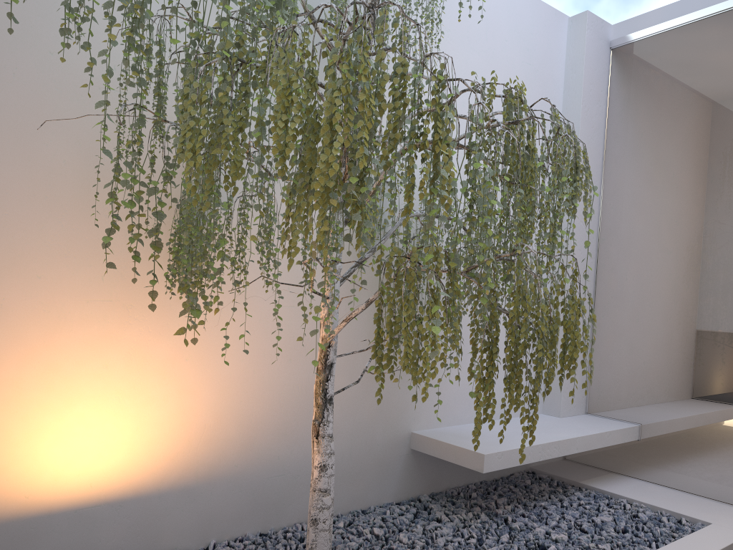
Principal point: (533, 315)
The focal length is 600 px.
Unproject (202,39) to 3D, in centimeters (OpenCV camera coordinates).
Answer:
(-117, -96, 209)

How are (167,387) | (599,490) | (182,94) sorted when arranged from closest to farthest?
(182,94) → (167,387) → (599,490)

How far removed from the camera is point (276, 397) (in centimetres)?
308

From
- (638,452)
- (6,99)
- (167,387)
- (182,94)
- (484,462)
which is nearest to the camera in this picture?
(182,94)

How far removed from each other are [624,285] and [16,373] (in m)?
3.39

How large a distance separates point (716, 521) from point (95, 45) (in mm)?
3817

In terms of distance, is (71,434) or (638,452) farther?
(638,452)

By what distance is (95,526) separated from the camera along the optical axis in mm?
2559

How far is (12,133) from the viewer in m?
2.30

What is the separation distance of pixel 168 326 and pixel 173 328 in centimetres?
2

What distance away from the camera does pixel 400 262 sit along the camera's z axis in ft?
6.90

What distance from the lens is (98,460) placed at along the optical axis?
8.38ft

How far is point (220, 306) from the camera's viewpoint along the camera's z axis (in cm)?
286

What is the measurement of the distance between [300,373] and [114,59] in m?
1.62

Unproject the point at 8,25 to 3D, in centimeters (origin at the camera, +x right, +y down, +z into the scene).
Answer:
(-201, -110, 228)

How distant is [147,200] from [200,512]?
1461 millimetres

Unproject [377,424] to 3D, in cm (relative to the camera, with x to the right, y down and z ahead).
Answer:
(-91, 63, 352)

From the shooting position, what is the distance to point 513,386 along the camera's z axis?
88.1 inches

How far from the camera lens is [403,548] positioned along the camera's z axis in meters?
2.94

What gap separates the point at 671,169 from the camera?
13.6ft

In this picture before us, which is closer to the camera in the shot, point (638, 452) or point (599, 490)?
point (599, 490)

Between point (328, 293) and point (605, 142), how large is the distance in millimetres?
2673

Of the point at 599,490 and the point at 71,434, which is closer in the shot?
the point at 71,434
